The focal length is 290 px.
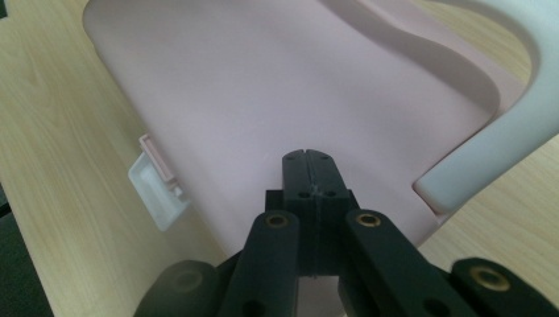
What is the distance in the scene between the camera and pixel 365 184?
0.094 metres

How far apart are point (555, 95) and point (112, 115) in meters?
0.346

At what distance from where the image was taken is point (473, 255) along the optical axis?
24.2 centimetres

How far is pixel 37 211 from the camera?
271 mm

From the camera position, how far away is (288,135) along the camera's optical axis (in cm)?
10.9

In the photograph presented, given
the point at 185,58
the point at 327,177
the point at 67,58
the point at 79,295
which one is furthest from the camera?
the point at 67,58

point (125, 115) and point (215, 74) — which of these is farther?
point (125, 115)

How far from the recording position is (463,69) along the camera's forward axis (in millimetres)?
106

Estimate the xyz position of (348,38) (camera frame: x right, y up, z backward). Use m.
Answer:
(0.031, 0.053, -0.128)

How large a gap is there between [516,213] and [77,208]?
40.4 cm

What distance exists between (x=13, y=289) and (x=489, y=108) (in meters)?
0.456

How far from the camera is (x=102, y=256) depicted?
0.832 feet

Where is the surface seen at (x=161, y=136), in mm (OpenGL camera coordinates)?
(-50, 9, -122)

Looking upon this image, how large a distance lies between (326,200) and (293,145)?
0.035m

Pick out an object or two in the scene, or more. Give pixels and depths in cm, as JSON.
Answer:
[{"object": "pink lid", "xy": [264, 99], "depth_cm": 12.0}]

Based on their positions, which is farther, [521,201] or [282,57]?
[521,201]

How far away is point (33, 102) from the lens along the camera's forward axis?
1.050 feet

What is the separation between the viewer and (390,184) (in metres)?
0.093
